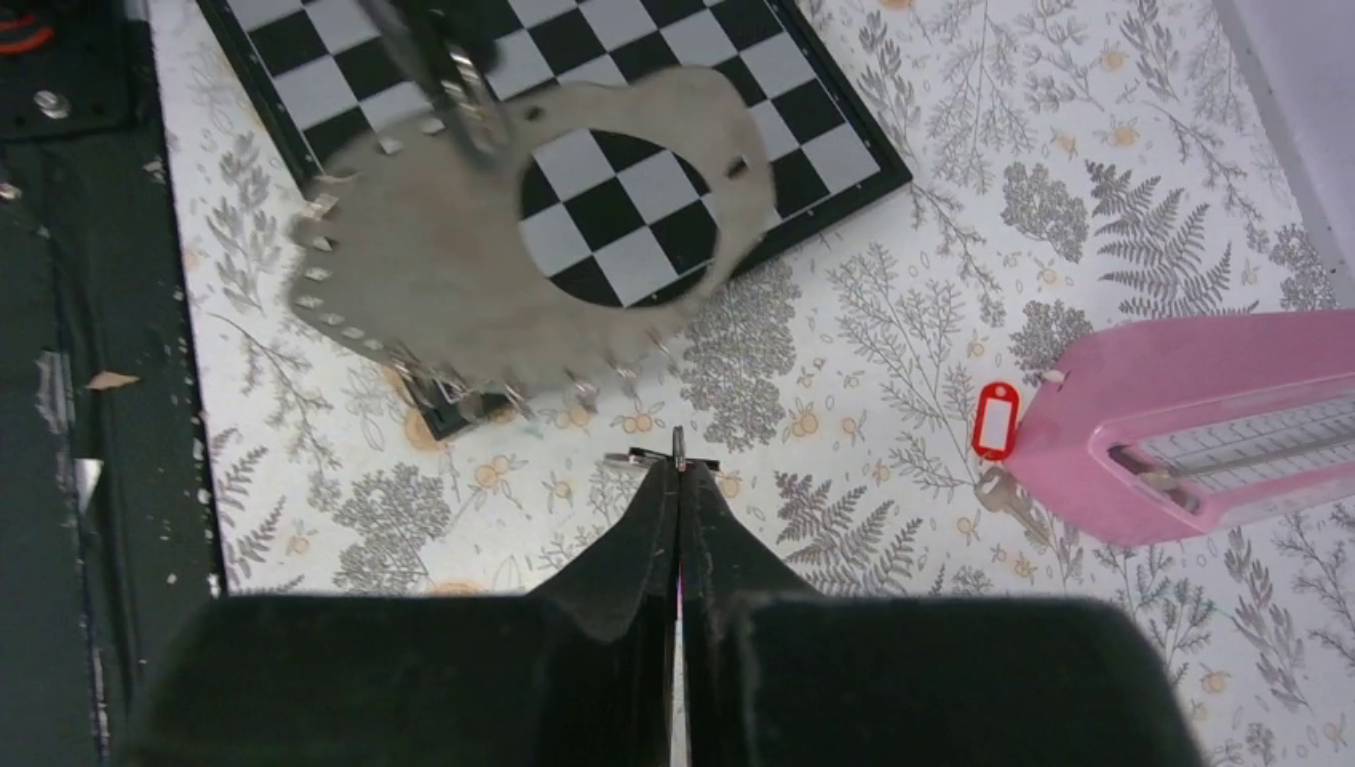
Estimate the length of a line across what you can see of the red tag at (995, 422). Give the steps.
Physical size ≈ 4.8 cm
Edges: (990, 458), (1002, 382)
Apparent size = √((1002 - 990)² + (458 - 382)²) = 77 px
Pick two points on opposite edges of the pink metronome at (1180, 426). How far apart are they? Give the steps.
Physical size ≈ 11.1 cm
Edges: (1175, 318), (1186, 535)
Apparent size = √((1186 - 1175)² + (535 - 318)²) = 217 px
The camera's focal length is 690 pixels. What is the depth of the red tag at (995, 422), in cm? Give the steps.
Depth = focal length × physical size / apparent size = 690 × 4.8 / 77 = 43.0 cm
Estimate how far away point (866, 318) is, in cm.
42.0
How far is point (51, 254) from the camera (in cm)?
37.5
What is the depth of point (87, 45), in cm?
39.5
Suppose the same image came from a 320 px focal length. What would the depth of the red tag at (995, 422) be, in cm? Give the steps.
Depth = focal length × physical size / apparent size = 320 × 4.8 / 77 = 19.9 cm
